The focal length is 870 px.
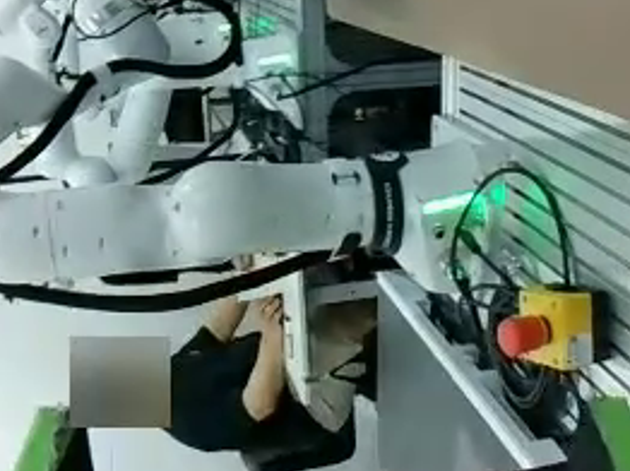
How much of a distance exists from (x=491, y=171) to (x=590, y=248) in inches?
8.55

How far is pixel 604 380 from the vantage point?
838 millimetres

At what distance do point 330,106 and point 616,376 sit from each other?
1438 mm

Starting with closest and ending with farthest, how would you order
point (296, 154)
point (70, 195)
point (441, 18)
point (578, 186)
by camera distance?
point (441, 18), point (578, 186), point (70, 195), point (296, 154)

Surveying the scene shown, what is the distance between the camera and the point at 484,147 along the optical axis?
3.457 ft

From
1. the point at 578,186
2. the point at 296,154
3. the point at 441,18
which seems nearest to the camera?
the point at 441,18

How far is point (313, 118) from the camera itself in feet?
7.076

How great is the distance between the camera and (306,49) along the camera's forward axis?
6.863ft

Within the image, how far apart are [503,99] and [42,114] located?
0.623m

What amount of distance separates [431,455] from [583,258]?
0.471m

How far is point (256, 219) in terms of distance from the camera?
39.51 inches

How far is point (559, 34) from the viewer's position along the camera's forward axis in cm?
57.9

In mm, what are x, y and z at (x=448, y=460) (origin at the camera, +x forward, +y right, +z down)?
(1156, 184, 311)

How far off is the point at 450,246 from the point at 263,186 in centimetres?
23.8

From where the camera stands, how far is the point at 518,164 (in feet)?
3.209

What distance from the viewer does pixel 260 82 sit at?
7.129ft

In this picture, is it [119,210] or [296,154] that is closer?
[119,210]

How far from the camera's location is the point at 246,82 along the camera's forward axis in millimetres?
2190

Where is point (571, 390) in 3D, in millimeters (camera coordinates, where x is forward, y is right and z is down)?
(899, 277, 170)

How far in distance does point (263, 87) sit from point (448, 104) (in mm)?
1079

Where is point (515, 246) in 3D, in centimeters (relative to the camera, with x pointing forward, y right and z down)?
(101.4, 24.0, 1.4)

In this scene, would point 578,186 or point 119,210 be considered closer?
point 578,186
